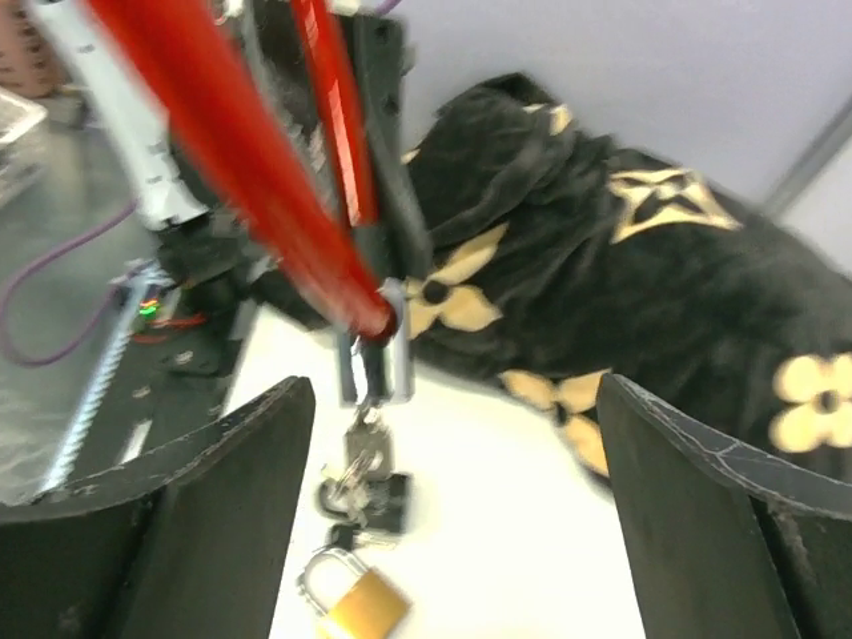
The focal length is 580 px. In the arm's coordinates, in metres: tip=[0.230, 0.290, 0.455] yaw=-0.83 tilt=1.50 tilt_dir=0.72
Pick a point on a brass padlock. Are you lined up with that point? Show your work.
Brass padlock: pixel (368, 611)
Spot straight below the gripper: (359, 625)
Gap right in the picture ≈ 0.006 m
Gap up in the picture ≈ 0.009 m
Picture right, in the arm's axes = (cos(yaw), sin(yaw)) = (cos(-0.83), sin(-0.83)) = (0.675, -0.738)
Picture up, in the arm's axes = (-sin(yaw), cos(yaw)) = (0.738, 0.675)
Move = gap right × picture right + gap up × picture up = 0.006 × (0.675, -0.738) + 0.009 × (0.738, 0.675) = (0.011, 0.002) m
New position = tip + move = (0.230, 0.290) + (0.011, 0.002) = (0.241, 0.292) m
Length of the move = √(0.011² + 0.002²) = 0.011 m
Lined up (within 0.02 m)? 0.011 < 0.02, so yes
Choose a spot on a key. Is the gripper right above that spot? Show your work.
Key: pixel (349, 538)
Spot straight below the gripper: (359, 625)
Gap right in the picture ≈ -0.017 m
Gap up in the picture ≈ 0.074 m
Picture right, in the arm's axes = (cos(yaw), sin(yaw)) = (cos(-0.83), sin(-0.83)) = (0.675, -0.738)
Picture up, in the arm's axes = (-sin(yaw), cos(yaw)) = (0.738, 0.675)
Move = gap right × picture right + gap up × picture up = -0.017 × (0.675, -0.738) + 0.074 × (0.738, 0.675) = (0.043, 0.062) m
New position = tip + move = (0.230, 0.290) + (0.043, 0.062) = (0.273, 0.352) m
Length of the move = √(0.043² + 0.062²) = 0.075 m
Lined up (within 0.02 m)? 0.075 ≥ 0.02, so no
